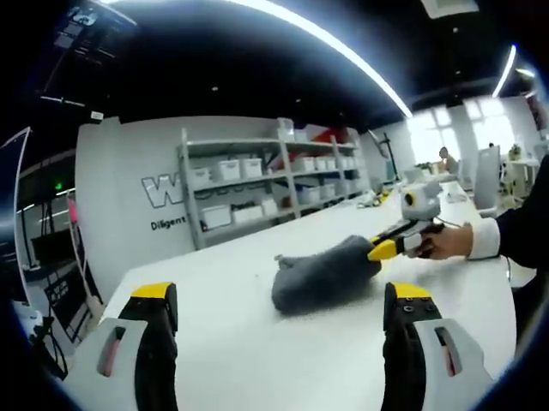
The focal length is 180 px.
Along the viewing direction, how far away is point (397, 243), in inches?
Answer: Roughly 9.2 inches.
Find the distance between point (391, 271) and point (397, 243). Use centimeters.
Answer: Roughly 12.6 centimeters.
